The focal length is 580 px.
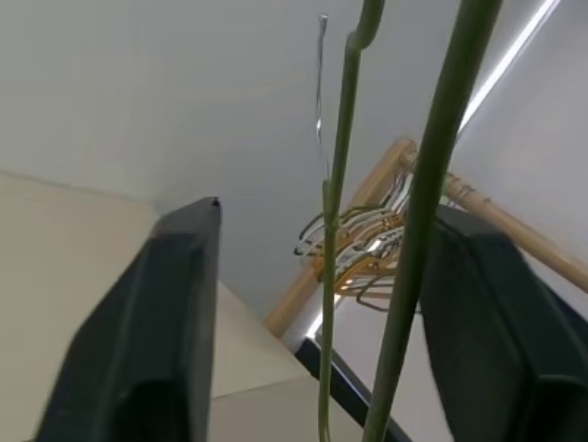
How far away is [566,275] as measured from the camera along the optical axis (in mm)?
773

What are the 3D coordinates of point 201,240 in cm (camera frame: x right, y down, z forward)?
(-1.2, 0.2, 7.7)

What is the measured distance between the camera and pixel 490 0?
0.217ft

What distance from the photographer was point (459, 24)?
0.226 feet

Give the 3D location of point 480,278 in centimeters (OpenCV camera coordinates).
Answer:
(2.3, 0.7, 7.4)

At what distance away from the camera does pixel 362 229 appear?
815mm

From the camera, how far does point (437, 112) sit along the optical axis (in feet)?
0.245

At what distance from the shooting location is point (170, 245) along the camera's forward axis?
0.076 meters

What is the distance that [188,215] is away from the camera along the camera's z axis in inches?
3.40

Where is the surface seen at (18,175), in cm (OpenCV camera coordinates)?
(-35.0, -5.8, 71.1)

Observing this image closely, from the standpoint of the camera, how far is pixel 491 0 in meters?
0.066

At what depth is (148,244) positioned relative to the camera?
7.7 cm
